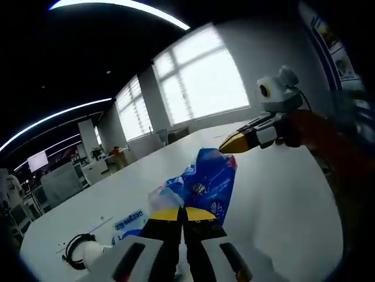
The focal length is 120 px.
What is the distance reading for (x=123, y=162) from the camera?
310.5 cm

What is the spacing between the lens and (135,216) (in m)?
0.266

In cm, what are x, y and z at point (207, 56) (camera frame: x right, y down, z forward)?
(40.9, -167.9, 175.4)

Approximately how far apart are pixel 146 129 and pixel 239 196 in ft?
11.703

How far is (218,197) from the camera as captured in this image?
0.127m

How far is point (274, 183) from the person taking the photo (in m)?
0.248

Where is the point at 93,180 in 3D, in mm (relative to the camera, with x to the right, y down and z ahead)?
(-2150, 729, 2279)

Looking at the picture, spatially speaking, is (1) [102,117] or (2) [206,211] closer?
(2) [206,211]

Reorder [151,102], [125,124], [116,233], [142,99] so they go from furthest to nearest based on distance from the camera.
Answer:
[125,124] > [142,99] > [151,102] > [116,233]

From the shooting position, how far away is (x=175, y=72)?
89.75 inches

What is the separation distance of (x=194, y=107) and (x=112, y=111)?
3947mm

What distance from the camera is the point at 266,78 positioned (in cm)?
14.8

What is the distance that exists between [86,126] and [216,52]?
20.085 ft

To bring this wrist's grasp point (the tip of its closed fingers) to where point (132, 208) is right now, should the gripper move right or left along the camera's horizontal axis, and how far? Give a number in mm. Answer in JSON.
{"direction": "left", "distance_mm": 168}

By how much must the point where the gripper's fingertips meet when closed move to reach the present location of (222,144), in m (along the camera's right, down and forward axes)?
(0.068, -0.059, 0.080)

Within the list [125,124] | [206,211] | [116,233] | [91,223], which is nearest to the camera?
[206,211]

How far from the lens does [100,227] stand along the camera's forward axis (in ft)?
0.859

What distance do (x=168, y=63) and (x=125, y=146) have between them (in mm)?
3584

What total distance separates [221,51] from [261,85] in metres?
2.161

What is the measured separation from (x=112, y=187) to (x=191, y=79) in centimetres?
227.0

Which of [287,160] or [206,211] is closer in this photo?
[206,211]

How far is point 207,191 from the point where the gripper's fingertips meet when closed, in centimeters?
3.1

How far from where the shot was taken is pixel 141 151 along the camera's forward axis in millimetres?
1365

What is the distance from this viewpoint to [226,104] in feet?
6.350

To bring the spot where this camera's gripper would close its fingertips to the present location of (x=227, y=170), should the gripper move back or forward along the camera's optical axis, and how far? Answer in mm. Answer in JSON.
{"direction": "forward", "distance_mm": 40}

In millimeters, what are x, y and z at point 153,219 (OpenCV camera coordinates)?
(-24, 54, 83)
